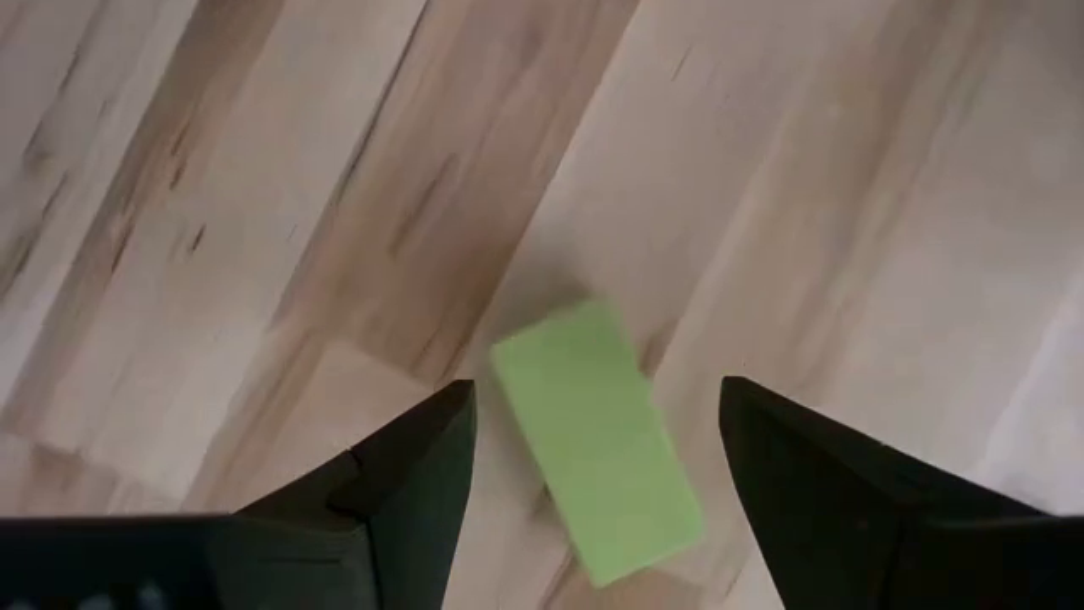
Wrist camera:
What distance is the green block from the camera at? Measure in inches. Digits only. 4.8
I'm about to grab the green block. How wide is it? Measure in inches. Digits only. 1.1
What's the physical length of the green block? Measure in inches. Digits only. 2.4
